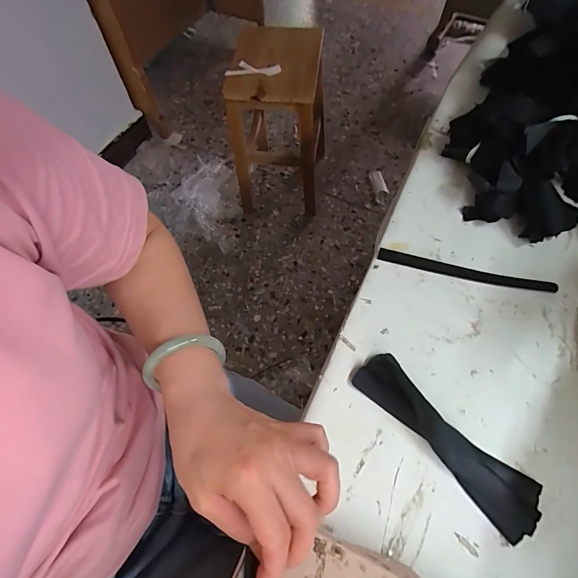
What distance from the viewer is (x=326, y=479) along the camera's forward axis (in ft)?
0.789

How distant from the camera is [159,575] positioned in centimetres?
34.7

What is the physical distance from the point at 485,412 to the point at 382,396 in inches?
3.54

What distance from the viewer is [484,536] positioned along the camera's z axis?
276 millimetres

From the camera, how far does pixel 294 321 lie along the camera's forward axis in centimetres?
112.2

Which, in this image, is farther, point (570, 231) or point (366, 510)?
point (570, 231)

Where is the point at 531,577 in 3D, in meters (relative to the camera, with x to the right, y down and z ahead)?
(0.177, 0.210, 0.263)

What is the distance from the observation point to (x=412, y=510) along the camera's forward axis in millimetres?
287

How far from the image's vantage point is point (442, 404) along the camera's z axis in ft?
1.060

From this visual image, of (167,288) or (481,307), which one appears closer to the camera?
(167,288)

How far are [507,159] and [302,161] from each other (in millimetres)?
835

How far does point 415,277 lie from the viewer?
383mm

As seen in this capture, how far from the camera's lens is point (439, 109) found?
1.565 feet

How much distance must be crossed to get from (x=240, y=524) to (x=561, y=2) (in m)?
0.797

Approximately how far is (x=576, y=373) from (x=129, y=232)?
1.380 ft

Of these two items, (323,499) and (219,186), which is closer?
(323,499)

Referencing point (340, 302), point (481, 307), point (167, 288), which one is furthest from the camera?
point (340, 302)

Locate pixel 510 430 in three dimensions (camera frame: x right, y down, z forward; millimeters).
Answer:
(189, 121, 309)

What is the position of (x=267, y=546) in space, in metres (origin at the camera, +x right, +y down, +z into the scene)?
(-0.013, 0.154, 0.216)

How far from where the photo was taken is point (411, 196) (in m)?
0.432

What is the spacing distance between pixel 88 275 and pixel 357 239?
3.429 feet

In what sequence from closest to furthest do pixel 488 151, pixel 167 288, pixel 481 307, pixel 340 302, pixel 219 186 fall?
1. pixel 167 288
2. pixel 481 307
3. pixel 488 151
4. pixel 340 302
5. pixel 219 186

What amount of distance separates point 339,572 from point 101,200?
321 millimetres
